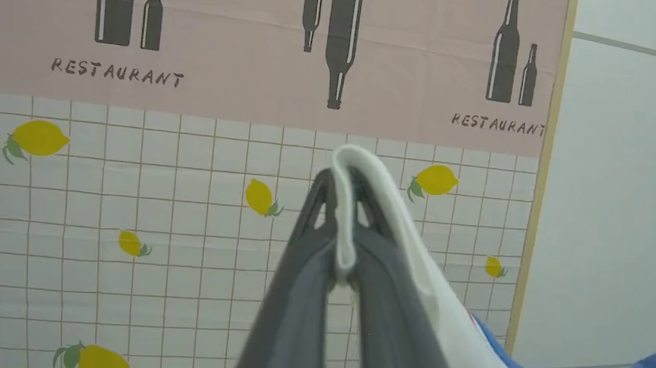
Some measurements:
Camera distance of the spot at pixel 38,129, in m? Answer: 0.500 metres
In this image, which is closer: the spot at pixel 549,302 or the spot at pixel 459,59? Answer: the spot at pixel 459,59
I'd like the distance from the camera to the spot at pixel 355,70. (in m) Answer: 0.558 metres
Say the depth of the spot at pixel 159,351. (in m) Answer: 0.595 metres
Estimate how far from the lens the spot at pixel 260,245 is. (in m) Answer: 0.589 metres
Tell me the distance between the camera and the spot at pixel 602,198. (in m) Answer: 0.898 metres
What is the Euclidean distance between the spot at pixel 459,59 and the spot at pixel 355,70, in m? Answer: 0.170 metres
